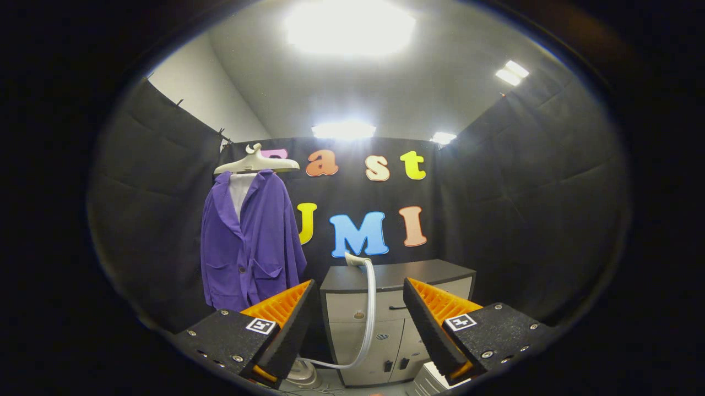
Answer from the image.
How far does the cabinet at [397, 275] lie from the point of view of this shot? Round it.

23 inches

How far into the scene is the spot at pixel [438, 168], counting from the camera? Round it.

46 inches

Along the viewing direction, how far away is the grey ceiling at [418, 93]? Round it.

82 inches

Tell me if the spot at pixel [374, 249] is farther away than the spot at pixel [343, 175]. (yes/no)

No

